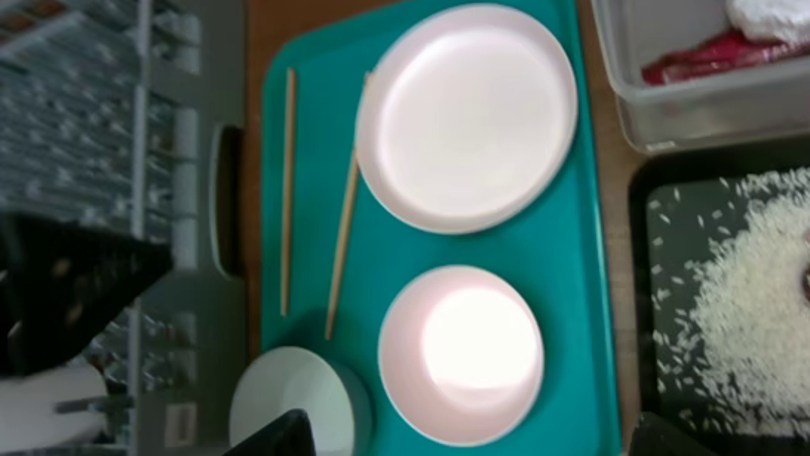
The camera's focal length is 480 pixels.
Does the part of the grey dish rack at [122, 64] fall inside the left half of the frame?
yes
Within the frame, could more equal-width items be lined up side by side to the left of the grey dish rack at [122, 64] than to its right?
no
